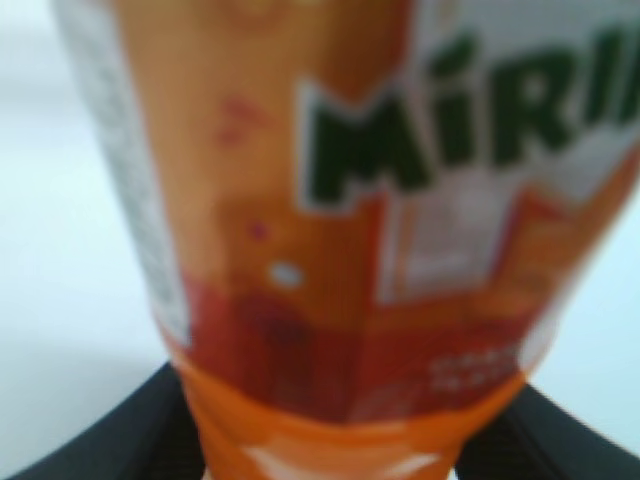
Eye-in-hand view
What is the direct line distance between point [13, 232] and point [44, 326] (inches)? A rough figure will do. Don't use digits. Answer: Two inches.
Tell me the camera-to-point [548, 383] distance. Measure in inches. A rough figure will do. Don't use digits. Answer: Six inches.
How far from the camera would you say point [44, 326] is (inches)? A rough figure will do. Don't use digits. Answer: Seven inches.
